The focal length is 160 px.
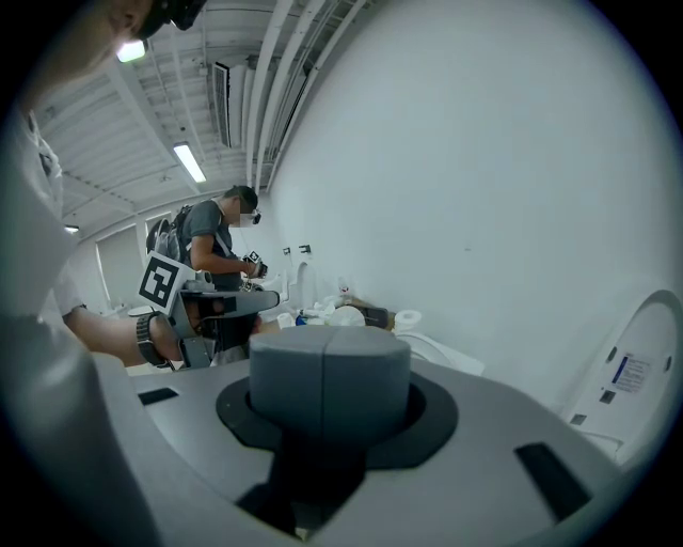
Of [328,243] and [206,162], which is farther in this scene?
[206,162]

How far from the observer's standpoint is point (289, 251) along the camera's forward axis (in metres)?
2.845

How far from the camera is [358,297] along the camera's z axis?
1236 millimetres

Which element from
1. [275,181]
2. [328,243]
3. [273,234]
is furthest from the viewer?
[273,234]

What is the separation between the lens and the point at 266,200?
3.339 m

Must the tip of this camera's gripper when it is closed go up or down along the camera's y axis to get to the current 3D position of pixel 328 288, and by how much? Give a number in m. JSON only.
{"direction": "down", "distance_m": 0.126}

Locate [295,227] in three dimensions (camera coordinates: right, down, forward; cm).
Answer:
(-65.7, -65.3, 222.9)

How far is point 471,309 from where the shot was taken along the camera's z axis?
1.748 feet

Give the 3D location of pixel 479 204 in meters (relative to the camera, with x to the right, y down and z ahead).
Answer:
(0.478, -0.233, 0.427)

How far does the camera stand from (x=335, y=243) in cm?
134.5

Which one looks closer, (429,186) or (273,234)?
(429,186)

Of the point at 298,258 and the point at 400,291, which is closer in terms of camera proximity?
the point at 400,291

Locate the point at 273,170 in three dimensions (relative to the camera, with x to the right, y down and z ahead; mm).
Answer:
(-1164, -1775, 2414)

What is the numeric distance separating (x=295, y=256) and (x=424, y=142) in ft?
7.874

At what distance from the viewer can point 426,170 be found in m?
0.554

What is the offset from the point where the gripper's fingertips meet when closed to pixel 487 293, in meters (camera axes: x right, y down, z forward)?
(0.546, 0.024, 0.363)

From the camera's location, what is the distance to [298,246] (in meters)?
2.299

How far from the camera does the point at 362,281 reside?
45.25 inches

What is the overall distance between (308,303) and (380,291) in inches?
27.35

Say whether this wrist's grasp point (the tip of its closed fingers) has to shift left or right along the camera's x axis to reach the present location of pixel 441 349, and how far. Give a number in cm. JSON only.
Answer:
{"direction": "right", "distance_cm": 29.4}

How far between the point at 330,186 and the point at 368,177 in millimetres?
464

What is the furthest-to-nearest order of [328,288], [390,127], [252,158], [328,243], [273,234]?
1. [273,234]
2. [252,158]
3. [328,288]
4. [328,243]
5. [390,127]

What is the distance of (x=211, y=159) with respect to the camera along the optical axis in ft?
6.480

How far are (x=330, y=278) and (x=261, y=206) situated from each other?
288.0 cm

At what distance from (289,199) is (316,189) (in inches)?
37.57

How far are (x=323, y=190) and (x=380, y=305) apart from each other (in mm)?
1046

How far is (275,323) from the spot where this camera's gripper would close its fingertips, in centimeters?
112.1
